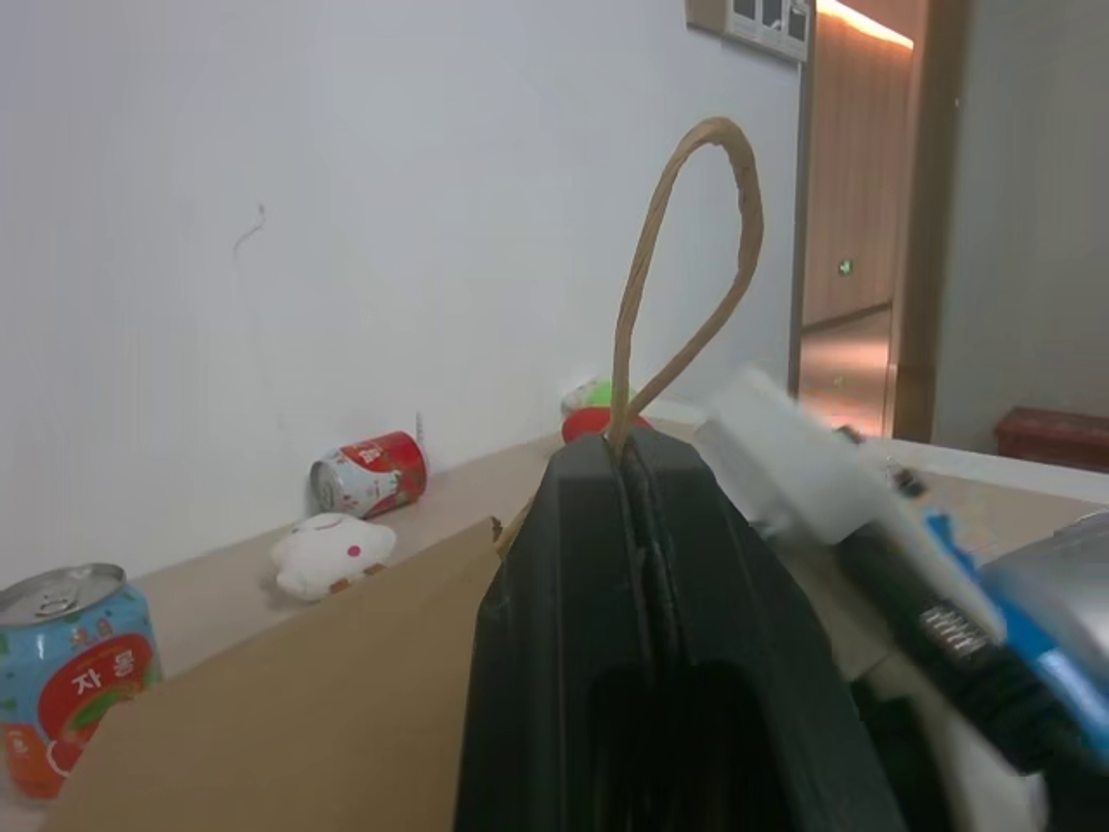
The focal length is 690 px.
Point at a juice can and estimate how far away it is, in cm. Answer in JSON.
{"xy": [368, 477], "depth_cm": 59.6}
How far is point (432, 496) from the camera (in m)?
0.659
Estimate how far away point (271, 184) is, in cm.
57.0
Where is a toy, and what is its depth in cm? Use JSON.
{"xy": [330, 550], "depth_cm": 45.8}
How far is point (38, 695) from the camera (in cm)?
28.1
